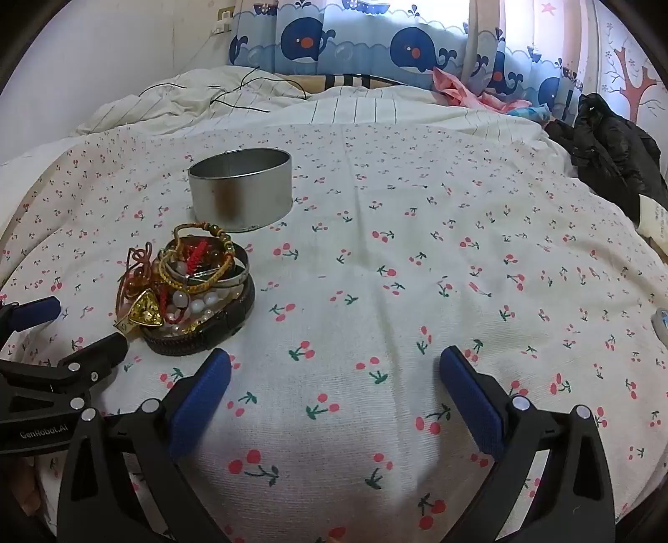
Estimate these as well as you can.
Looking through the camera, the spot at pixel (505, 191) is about 266 millimeters away.
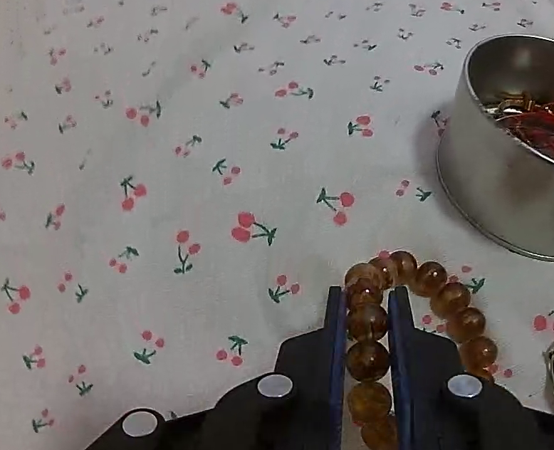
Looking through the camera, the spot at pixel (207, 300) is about 164 millimeters away.
